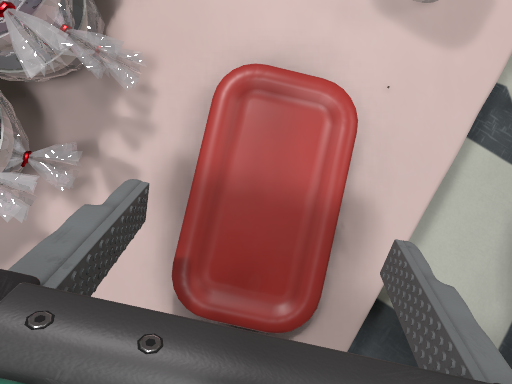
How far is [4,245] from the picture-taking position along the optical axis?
9.57 inches

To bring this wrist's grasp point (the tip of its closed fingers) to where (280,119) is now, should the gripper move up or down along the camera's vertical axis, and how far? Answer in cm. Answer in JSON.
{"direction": "up", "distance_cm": 6.5}

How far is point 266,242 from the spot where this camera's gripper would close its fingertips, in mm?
73

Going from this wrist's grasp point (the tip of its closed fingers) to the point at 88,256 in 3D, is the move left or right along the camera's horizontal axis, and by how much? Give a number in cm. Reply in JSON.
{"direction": "left", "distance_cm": 5.6}

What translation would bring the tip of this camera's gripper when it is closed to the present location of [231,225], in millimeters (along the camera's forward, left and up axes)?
(71, 22, -5)

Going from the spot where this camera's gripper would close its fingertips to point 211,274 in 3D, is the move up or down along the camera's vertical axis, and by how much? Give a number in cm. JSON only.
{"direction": "down", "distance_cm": 3.6}

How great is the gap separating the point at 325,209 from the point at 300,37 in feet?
0.43

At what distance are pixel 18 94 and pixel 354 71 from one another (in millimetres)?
241

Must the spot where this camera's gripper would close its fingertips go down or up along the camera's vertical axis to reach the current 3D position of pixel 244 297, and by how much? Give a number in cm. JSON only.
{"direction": "down", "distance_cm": 5.1}

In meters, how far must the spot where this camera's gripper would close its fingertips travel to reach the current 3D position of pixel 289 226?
0.07

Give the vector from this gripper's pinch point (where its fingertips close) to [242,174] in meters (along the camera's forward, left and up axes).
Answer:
(0.072, 0.015, 0.028)

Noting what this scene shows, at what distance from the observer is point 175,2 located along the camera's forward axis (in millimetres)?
266

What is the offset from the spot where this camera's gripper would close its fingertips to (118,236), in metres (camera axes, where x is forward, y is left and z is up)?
(-0.033, 0.056, 0.001)

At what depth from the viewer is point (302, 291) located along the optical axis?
23.1cm

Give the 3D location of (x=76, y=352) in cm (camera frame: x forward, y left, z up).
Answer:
(6.2, 3.1, -2.8)

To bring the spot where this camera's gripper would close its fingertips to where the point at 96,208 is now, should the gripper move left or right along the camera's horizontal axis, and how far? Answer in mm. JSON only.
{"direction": "left", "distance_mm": 62}

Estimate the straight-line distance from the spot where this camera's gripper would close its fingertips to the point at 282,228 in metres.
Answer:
0.07

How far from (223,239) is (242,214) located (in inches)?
0.80

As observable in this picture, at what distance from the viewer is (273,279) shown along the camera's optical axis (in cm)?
23.4

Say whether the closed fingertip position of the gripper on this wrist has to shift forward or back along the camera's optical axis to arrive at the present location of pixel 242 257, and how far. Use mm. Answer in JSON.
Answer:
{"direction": "forward", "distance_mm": 70}
